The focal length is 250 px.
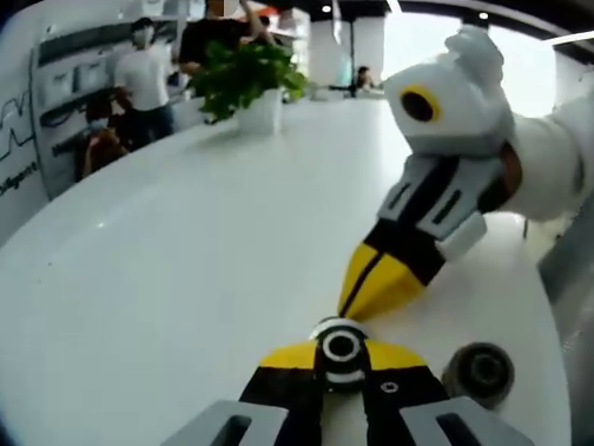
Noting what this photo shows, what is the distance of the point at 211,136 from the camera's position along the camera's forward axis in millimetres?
793

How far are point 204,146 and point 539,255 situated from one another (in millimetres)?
747

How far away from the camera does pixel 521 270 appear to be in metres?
0.155

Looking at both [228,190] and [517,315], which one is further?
[228,190]

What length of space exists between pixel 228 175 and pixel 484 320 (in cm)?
40.9

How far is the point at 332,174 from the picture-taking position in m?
0.372

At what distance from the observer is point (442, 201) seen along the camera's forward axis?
12.7 cm

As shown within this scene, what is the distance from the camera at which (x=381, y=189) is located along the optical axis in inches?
12.38

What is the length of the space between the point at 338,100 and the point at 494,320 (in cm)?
166.4

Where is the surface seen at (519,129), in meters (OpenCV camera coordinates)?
(0.154, -0.070, 0.116)

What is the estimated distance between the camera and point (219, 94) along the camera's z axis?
0.610 metres

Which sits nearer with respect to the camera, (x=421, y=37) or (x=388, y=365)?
(x=388, y=365)

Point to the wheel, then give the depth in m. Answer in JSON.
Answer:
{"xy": [340, 349], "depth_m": 0.124}

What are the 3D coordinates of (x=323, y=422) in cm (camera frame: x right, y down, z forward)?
(0.9, 10.2, 9.7)

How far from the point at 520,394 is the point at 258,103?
0.762 meters

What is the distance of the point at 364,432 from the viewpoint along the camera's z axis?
8.9 cm

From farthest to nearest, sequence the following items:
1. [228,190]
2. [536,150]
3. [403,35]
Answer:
[403,35]
[228,190]
[536,150]

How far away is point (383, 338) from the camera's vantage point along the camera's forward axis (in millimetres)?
137
